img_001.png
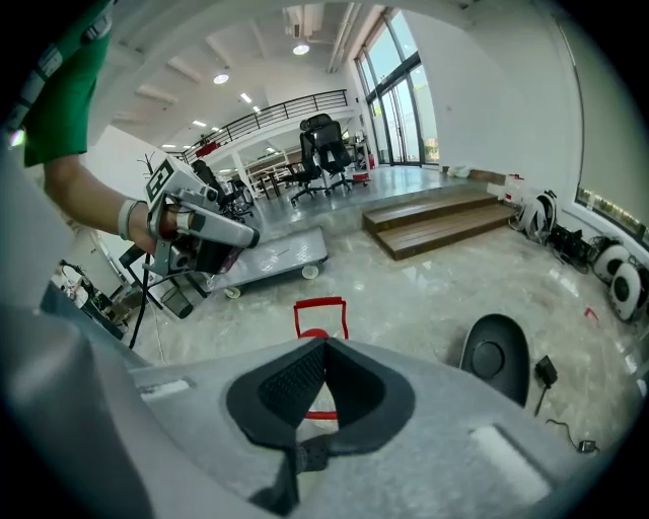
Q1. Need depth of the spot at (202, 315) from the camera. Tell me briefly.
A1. About 1107 millimetres.

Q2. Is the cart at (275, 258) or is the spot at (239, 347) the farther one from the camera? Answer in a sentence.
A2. The cart at (275, 258) is farther.

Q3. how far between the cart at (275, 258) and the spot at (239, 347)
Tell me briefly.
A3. Best guess: 692 millimetres.

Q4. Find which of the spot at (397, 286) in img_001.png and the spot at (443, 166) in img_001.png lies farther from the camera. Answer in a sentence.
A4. The farther one is the spot at (443, 166) in img_001.png.

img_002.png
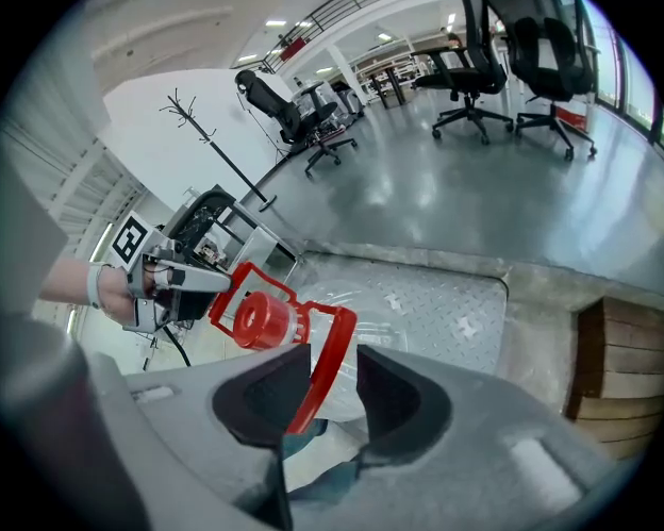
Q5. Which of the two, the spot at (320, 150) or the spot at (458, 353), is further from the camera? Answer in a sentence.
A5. The spot at (320, 150) is further away.

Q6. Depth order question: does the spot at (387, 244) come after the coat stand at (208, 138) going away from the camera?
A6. No

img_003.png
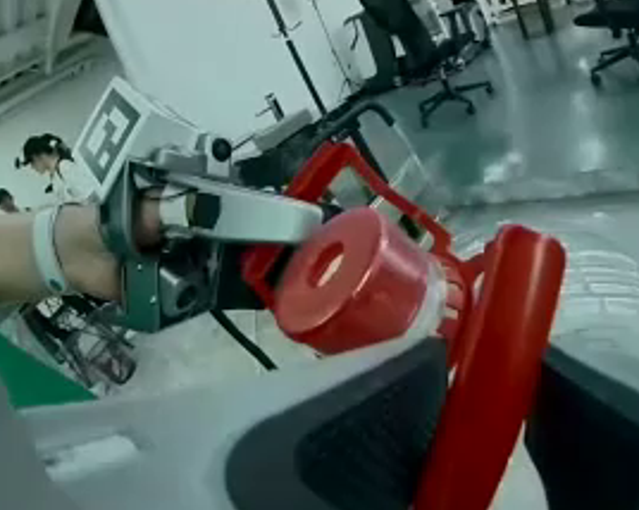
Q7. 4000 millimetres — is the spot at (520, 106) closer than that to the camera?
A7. Yes

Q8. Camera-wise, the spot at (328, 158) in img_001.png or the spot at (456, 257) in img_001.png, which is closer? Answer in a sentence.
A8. It's the spot at (456, 257) in img_001.png.

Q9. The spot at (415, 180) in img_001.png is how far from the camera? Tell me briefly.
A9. Around 1990 millimetres.

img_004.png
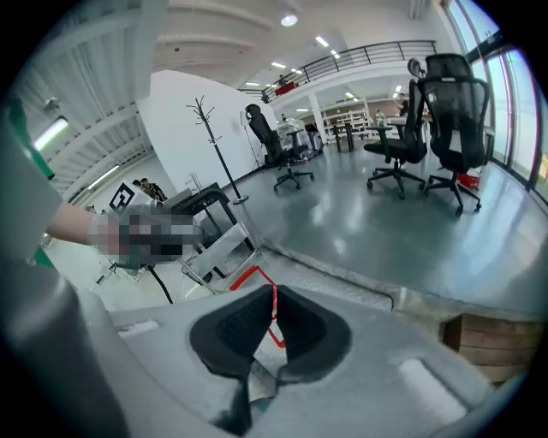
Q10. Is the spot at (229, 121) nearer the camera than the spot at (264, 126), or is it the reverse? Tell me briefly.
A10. Looks like the spot at (264, 126).

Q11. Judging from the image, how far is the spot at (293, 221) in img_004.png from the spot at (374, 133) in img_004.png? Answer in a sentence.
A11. My estimate is 5207 millimetres.

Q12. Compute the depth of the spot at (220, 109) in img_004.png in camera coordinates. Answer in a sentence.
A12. It's 2557 millimetres away.

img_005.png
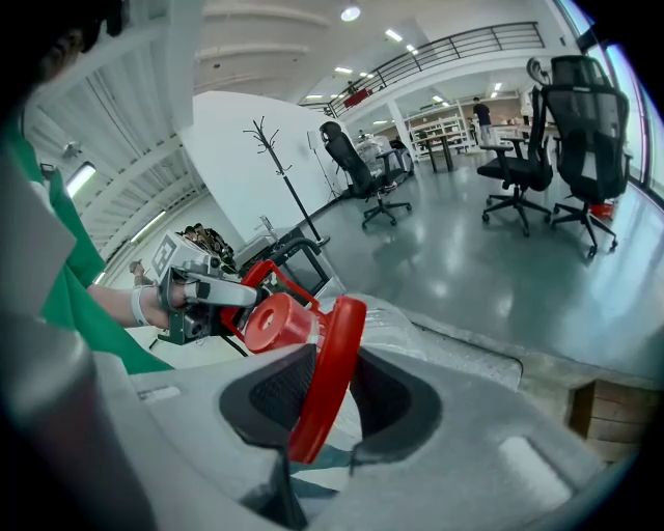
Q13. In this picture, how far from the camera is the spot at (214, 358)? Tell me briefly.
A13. Around 1538 millimetres.

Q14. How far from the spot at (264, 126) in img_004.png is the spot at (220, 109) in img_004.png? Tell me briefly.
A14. ~2513 millimetres

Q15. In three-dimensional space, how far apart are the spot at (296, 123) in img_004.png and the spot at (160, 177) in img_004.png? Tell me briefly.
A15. Close to 4156 millimetres.

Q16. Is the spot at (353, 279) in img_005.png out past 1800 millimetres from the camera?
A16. No

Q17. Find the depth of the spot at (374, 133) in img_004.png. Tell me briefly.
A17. About 3504 millimetres from the camera.

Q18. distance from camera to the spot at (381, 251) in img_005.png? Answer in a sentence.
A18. It's about 1328 millimetres away.

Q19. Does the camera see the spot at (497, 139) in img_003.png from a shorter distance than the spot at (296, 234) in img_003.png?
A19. No

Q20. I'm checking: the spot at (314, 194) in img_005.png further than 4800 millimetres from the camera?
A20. No

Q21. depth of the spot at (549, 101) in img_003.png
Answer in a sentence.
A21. I'd say 1684 millimetres.

